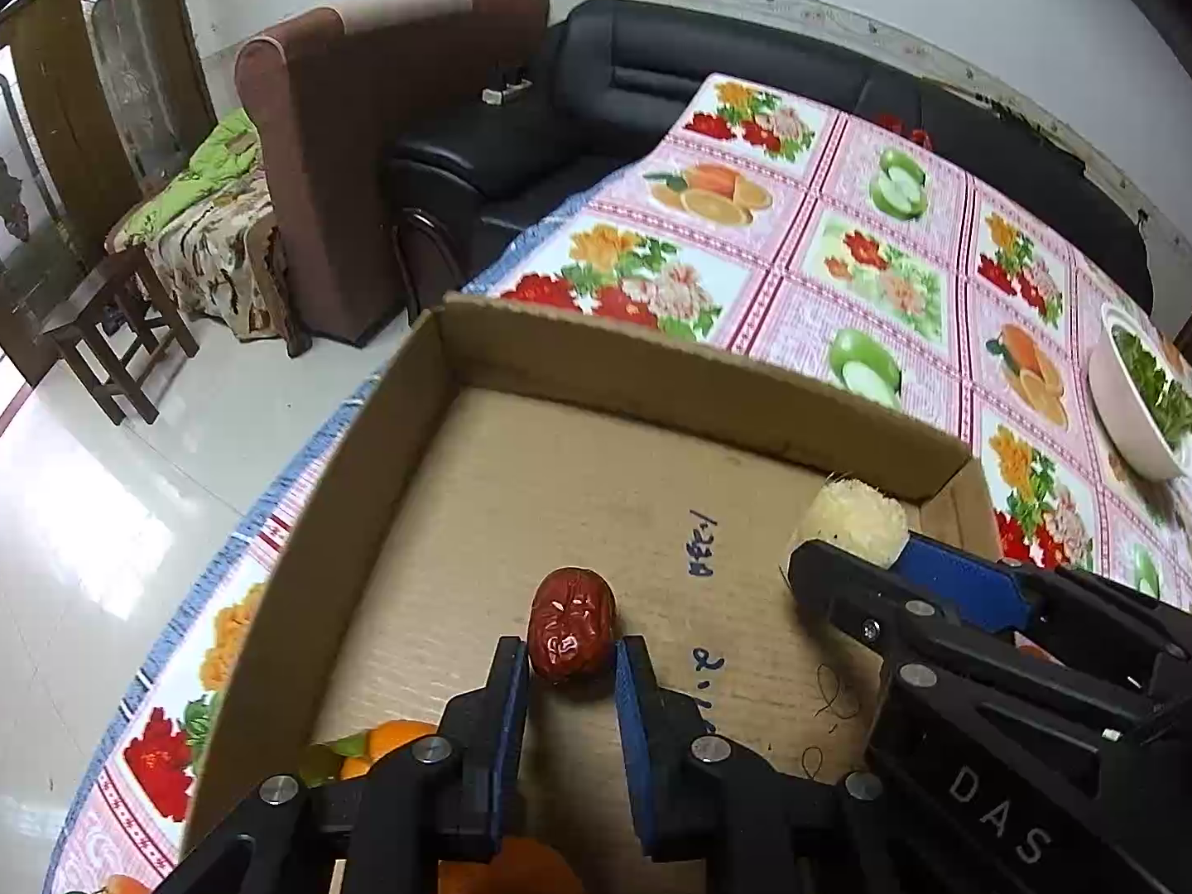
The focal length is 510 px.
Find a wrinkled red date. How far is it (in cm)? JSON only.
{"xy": [569, 633], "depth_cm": 11.9}
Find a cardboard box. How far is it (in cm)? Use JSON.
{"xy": [519, 442], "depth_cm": 17.5}
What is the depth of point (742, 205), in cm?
26.7
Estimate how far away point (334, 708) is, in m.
0.129
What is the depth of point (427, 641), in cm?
14.0
